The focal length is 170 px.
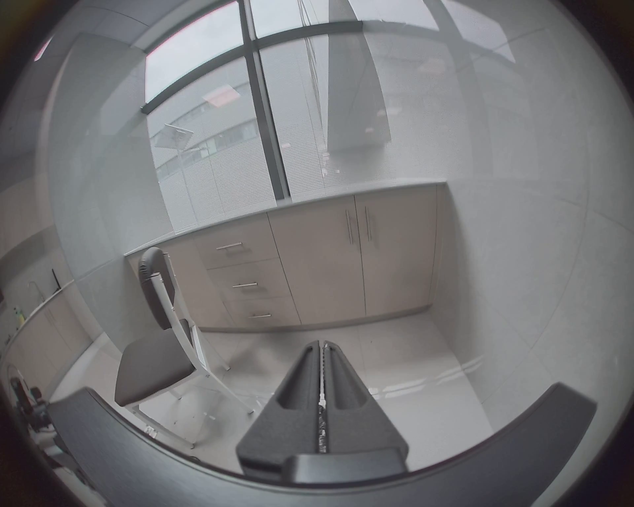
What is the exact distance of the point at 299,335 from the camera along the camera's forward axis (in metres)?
1.036

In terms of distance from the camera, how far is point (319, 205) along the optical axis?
0.696m

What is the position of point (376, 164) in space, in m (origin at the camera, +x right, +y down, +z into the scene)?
(0.414, -0.613, 1.059)

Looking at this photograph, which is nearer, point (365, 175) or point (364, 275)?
point (364, 275)

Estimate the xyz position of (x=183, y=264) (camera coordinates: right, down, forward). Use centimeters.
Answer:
(-80.0, 6.5, 85.9)

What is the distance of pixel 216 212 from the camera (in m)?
1.284

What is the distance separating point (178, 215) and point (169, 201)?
0.164 m

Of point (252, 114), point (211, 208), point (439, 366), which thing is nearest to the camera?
point (439, 366)

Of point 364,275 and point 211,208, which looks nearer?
point 364,275

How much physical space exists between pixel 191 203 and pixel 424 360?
200.0 cm

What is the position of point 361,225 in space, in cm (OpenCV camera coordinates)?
(19.3, -12.0, 71.9)

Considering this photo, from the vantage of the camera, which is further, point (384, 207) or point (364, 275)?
point (364, 275)

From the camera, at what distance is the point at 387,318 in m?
0.993

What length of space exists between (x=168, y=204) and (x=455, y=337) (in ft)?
7.764

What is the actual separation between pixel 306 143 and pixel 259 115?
0.370 m

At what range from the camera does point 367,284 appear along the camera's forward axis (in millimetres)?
837

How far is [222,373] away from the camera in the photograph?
813 millimetres

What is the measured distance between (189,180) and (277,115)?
90.6 cm

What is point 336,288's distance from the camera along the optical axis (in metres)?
0.855

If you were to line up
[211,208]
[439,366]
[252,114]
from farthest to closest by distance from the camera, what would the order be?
[211,208] → [252,114] → [439,366]

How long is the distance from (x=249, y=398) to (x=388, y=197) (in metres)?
1.156

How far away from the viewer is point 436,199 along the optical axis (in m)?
0.641

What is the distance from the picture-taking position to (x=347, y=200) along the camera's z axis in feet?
2.233
